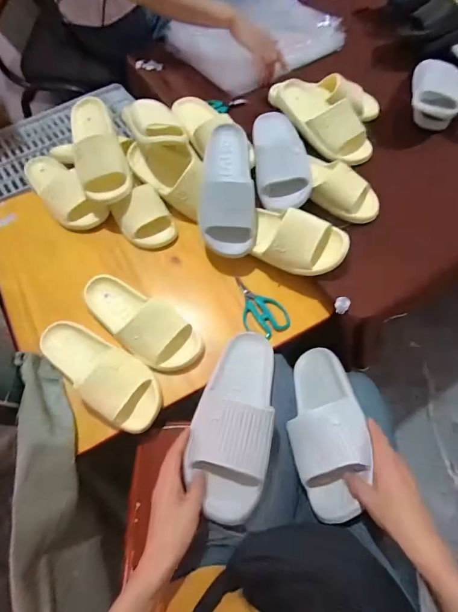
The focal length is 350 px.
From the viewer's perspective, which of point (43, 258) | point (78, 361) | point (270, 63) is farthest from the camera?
point (270, 63)

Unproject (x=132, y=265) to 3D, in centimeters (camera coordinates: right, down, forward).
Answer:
(-20.6, -8.7, 74.4)

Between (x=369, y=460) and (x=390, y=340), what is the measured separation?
869mm

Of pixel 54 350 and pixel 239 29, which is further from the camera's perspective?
pixel 239 29

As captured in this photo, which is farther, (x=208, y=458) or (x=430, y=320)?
(x=430, y=320)

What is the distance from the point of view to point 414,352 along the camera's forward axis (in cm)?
118.7

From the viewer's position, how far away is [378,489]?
42.6cm

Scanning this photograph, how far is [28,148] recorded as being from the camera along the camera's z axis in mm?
960

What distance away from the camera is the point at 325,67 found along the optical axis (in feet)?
3.136

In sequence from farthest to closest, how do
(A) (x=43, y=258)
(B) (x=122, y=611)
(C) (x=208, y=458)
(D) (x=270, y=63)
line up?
(D) (x=270, y=63) → (A) (x=43, y=258) → (C) (x=208, y=458) → (B) (x=122, y=611)

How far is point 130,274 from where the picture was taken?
73.9cm

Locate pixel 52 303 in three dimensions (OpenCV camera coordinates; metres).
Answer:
(-0.355, -0.005, 0.704)

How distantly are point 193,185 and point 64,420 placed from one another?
517 mm

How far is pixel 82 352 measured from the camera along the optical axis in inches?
25.85

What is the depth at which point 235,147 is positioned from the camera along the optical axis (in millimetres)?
706

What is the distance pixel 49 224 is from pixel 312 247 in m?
0.560

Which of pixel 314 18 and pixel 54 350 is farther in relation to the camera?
pixel 314 18

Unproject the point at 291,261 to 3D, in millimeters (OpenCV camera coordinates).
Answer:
(115, -83, 645)

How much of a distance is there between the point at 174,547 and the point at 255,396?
0.741ft

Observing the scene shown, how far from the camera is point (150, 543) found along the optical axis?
1.305 ft

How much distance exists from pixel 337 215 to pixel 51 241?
60.6 centimetres

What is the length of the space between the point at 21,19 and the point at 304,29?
1.143 metres

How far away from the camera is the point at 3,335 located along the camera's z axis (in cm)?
70.7
